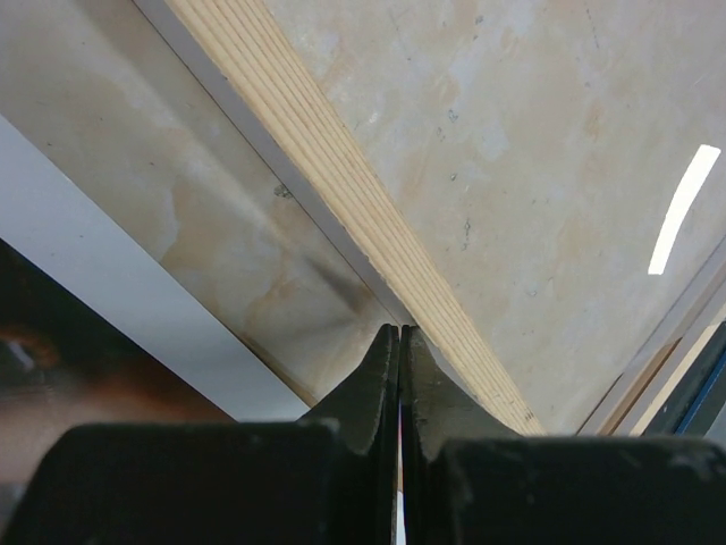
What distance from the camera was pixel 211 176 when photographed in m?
0.118

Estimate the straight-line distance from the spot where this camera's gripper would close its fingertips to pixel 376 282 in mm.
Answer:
18

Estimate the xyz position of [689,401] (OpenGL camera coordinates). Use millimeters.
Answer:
(241, -95, -342)

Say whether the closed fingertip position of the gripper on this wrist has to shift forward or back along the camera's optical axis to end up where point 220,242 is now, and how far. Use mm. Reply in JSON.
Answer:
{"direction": "back", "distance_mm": 24}

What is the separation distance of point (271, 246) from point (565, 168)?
121 millimetres

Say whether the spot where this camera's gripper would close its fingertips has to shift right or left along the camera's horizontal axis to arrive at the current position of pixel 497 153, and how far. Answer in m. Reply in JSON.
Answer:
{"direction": "right", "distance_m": 0.034}

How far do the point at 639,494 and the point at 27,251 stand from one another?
11.0 cm

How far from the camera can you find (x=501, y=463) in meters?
0.031

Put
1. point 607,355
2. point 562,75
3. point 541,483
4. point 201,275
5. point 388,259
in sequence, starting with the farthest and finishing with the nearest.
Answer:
point 607,355 > point 562,75 > point 388,259 > point 201,275 > point 541,483

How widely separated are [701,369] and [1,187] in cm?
40.4

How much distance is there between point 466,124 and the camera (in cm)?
15.3

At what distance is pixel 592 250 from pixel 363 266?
12.3 centimetres

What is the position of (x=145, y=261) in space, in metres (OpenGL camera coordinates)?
(-0.047, 0.002, -0.111)

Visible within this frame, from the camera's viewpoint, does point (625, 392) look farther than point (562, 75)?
Yes

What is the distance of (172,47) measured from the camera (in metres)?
0.104

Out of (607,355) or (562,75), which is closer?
(562,75)

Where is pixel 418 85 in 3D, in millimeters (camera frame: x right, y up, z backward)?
(16, 53, -139)

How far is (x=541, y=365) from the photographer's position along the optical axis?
0.730ft

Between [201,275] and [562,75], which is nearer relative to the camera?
[201,275]

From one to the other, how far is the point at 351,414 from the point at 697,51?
23.5 centimetres

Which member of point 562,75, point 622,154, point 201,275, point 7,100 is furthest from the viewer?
point 622,154

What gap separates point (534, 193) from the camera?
0.595ft

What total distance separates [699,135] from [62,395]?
282 mm

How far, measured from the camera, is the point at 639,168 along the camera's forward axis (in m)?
0.213

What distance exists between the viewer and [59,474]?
3.3cm

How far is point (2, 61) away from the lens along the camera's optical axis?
0.304 feet

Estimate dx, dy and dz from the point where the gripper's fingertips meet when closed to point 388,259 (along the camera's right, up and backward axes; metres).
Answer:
(-0.004, 0.023, 0.004)
